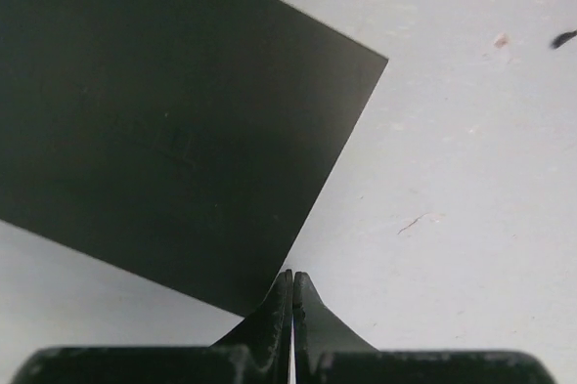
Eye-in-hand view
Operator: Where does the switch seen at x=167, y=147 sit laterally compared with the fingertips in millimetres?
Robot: left by 38 mm
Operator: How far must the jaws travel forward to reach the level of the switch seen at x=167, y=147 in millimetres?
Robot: 14 mm
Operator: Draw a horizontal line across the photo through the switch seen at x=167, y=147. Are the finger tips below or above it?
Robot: below
